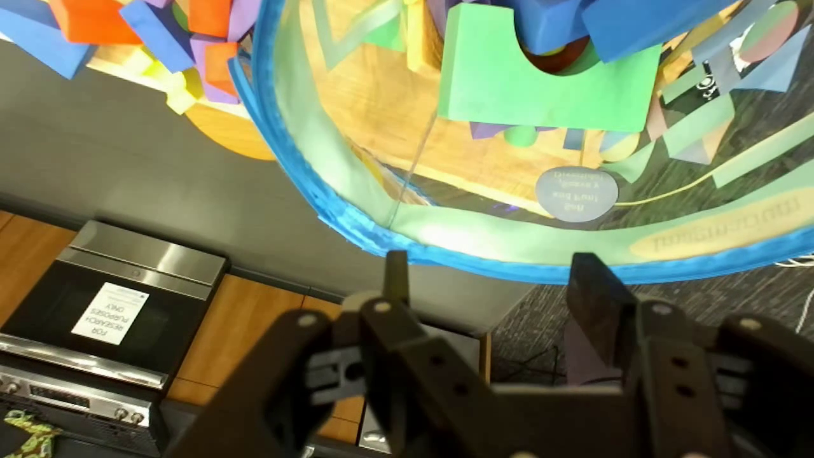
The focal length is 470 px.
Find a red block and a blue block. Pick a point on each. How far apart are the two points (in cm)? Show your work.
Red block: pixel (207, 27), depth ≈ 44.8 cm
Blue block: pixel (154, 24), depth ≈ 46.1 cm
Offset across the image ≈ 5.9 cm
Depth offset = 46.1 − 44.8 = 1.3 cm
Distance = √(offset across the image² + depth offset²) = √(5.9² + 1.3²) = 6.0 cm
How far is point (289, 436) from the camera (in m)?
0.09
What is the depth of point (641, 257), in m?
0.30
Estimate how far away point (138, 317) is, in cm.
210.4
